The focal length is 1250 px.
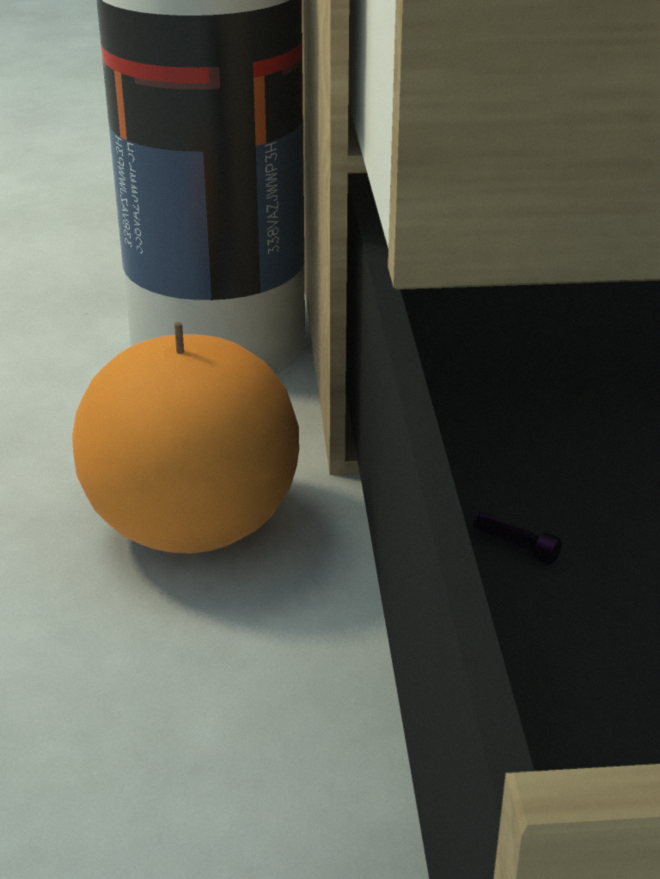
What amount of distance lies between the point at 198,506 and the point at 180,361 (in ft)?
0.15

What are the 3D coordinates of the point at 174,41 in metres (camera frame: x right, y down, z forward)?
(-0.054, -0.140, 0.438)

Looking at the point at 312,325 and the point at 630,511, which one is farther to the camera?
the point at 312,325

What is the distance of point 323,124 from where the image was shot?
1.375 feet

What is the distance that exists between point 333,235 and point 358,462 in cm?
8.9

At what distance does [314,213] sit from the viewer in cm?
48.6

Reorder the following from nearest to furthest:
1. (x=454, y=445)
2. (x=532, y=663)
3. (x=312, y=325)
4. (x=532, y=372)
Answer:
(x=532, y=663), (x=454, y=445), (x=532, y=372), (x=312, y=325)

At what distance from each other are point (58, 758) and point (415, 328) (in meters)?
0.22

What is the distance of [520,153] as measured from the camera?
297 millimetres

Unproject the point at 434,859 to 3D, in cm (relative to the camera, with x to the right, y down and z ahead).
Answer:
(2.5, 10.0, 29.7)

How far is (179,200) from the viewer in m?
0.47

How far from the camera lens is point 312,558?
42.2 cm

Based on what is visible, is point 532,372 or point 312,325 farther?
point 312,325

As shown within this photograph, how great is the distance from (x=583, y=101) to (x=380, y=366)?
107mm

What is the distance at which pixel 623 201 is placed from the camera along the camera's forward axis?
306mm

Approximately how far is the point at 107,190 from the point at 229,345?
0.32 meters

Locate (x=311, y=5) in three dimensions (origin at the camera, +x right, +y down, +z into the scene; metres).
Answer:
(-0.007, -0.158, 0.455)

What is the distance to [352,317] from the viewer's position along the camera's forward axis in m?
0.46

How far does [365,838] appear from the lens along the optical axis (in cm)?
32.5

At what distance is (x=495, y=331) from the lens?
0.49 metres

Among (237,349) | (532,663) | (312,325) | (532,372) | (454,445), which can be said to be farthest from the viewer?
(312,325)

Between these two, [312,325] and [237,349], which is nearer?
[237,349]

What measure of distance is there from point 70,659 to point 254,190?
194mm
